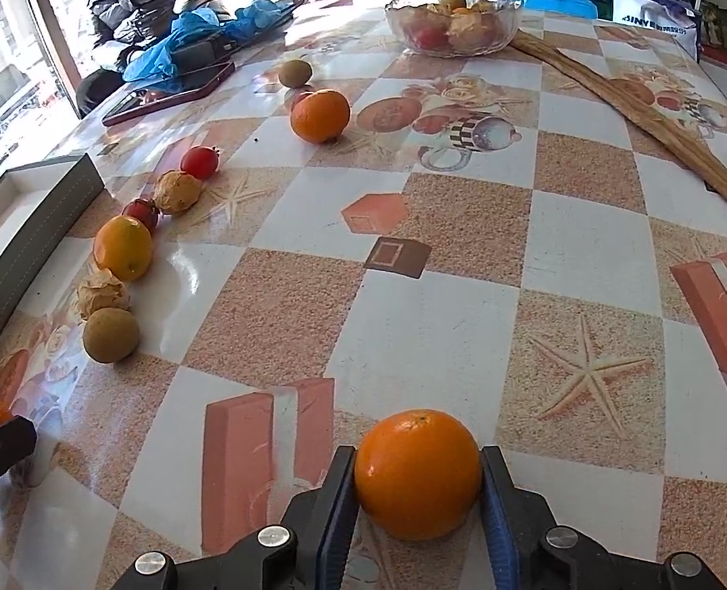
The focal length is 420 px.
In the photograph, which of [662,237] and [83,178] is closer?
[662,237]

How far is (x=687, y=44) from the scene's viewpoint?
94.7 cm

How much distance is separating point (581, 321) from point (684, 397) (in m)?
0.050

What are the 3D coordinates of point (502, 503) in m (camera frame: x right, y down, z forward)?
(0.031, 0.046, 0.081)

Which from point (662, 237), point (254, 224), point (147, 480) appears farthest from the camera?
point (254, 224)

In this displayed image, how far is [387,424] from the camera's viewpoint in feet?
0.347

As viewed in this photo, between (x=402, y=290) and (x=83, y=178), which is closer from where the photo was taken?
(x=402, y=290)

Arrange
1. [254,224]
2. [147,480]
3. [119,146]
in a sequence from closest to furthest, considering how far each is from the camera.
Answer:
1. [147,480]
2. [254,224]
3. [119,146]

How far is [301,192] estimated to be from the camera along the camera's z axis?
0.217 m

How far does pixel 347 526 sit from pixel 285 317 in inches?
3.70

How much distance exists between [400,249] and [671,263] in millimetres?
125

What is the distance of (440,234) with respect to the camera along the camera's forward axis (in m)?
0.180

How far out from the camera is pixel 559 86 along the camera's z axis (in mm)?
267

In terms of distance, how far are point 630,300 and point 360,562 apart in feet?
0.461

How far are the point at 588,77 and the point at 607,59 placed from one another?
0.308 feet

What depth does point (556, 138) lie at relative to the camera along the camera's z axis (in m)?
0.219

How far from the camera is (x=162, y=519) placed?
4.80 inches

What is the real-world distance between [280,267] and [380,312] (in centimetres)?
5.3

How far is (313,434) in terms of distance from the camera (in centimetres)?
13.4

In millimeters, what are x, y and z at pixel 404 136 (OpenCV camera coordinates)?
(22, -96, 237)

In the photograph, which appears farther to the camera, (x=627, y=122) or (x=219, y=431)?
(x=627, y=122)

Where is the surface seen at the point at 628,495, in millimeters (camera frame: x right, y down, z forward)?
(82, 61, 100)

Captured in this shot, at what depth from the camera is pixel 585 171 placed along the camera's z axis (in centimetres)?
19.6
